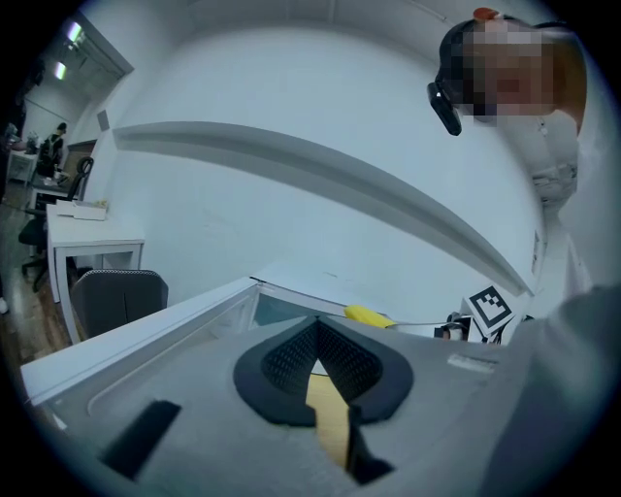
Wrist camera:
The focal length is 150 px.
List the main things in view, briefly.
person with headgear, white desk, chairs, black gripper jaws, yellow object, black-and-white square marker, white wall
How far does the camera sit from the point located at (370, 315)? [centimeters] No need to be exact.
Around 22 centimetres
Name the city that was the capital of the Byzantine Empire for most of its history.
Constantinople was the capital of the Byzantine Empire for most of its history.
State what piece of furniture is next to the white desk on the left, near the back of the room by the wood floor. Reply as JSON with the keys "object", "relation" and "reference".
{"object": "office chair", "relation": "next to", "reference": "white desk"}
What depth would a depth sensor at the camera report for pixel (426, 318)? [centimeters] No need to be exact.
Around 75 centimetres
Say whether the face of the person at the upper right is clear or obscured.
obscured by pixelation
